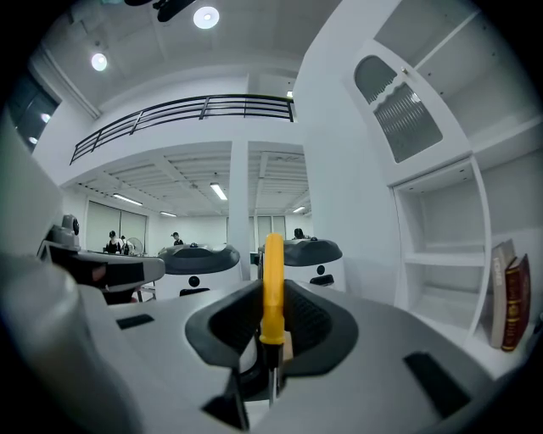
> Is the handle at pixel (273, 263) more distant from the camera than 0.9 ft?
No.
> Is the point at (187, 131) more distant from the camera than 8 ft?
No.
> Is the point at (325, 196) more distant from the camera than 7 ft?
No.
> Is the point at (288, 150) more distant from the camera than 10 ft?
No.
> Is the point at (280, 164) more distant from the camera than 7 ft?
Yes.
